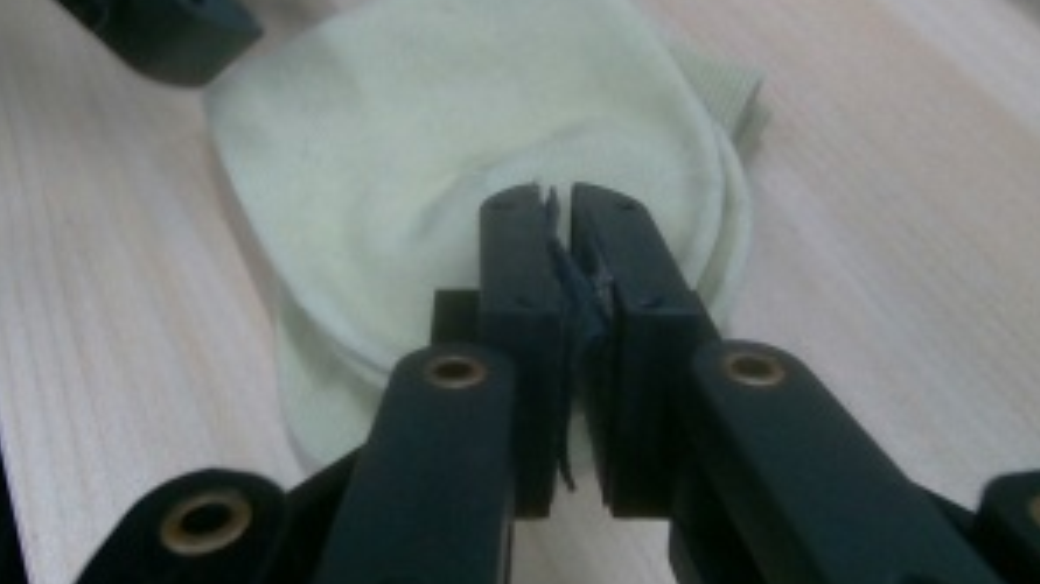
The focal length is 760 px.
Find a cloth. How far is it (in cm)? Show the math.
Pixel: (488, 82)
Opposite edges: (268, 250), (751, 71)
Apparent size = √((751 - 268)² + (250 - 71)²) = 515 px
Physical size ≈ 9.5 cm
Distance from the camera = focal length × physical size / apparent size = 760 × 9.5 / 515 = 14.0 cm
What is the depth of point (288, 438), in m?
0.116
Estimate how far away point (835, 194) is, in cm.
14.1
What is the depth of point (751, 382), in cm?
6.4
